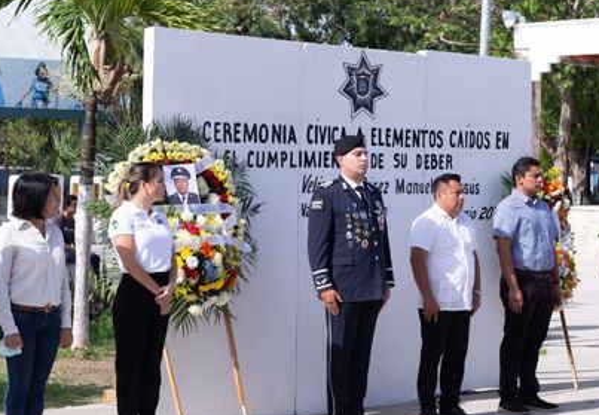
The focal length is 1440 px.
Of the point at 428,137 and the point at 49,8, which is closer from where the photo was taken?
the point at 428,137

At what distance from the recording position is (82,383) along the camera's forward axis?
492 inches

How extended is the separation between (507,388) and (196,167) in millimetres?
3102

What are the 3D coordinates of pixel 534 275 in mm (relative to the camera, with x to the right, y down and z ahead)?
(1817, 529, 11072)

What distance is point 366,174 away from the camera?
11116 mm

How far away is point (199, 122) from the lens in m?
9.95

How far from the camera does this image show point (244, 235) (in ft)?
32.8

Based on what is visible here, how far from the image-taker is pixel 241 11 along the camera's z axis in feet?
146

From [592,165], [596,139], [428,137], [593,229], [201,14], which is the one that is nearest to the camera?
[428,137]

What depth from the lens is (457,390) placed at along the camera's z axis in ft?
34.3

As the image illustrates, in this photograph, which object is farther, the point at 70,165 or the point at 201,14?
the point at 70,165

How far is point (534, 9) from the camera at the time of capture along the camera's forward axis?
141 feet

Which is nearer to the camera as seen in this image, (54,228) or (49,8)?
(54,228)

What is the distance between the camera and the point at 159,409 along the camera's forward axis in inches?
384

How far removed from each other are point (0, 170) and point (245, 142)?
134 feet

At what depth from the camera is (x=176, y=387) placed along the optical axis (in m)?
9.67

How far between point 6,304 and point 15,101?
32.5m

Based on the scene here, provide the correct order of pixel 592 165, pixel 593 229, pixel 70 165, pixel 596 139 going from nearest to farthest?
pixel 593 229
pixel 70 165
pixel 596 139
pixel 592 165

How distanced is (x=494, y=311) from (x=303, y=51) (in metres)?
3.10

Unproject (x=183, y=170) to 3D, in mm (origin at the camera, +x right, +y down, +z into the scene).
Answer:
(-761, -244, 9450)

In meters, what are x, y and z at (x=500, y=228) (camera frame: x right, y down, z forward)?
(1.56, 0.16, 11.12)

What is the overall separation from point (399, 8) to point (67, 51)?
32.0 meters

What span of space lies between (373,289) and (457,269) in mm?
899
